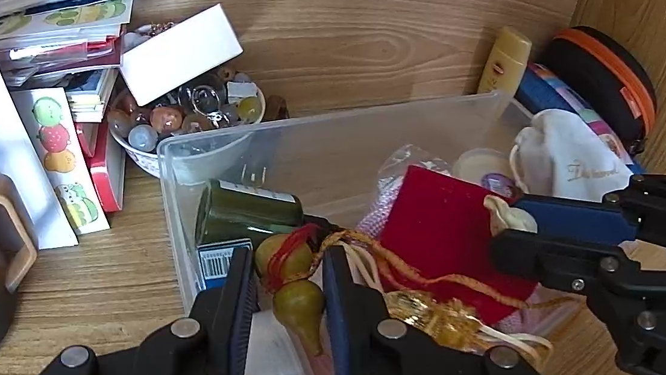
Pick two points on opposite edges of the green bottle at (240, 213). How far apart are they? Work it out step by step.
True size ~ 5.6 cm
Opposite edges: (197, 211), (303, 216)
Size in pixels = sqrt((303 - 197)**2 + (216 - 211)**2) = 106 px
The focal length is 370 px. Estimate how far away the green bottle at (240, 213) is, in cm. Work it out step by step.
Depth = focal length * true size / size in pixels = 370 * 5.6 / 106 = 19.5 cm
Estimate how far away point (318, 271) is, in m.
0.12
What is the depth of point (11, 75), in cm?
13.3
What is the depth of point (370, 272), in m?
0.14
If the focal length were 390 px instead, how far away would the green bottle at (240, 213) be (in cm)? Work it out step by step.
Depth = focal length * true size / size in pixels = 390 * 5.6 / 106 = 20.6 cm
